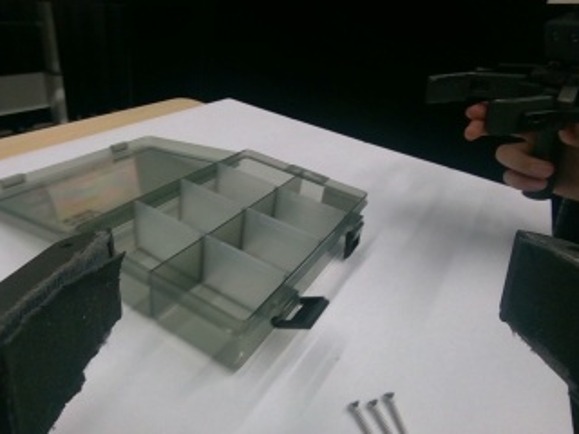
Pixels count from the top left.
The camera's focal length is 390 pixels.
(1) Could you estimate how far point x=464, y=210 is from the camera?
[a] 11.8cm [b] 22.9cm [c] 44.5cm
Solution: c
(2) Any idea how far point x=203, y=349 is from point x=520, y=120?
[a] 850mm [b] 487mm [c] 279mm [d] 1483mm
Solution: c
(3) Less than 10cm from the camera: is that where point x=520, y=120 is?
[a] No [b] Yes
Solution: a
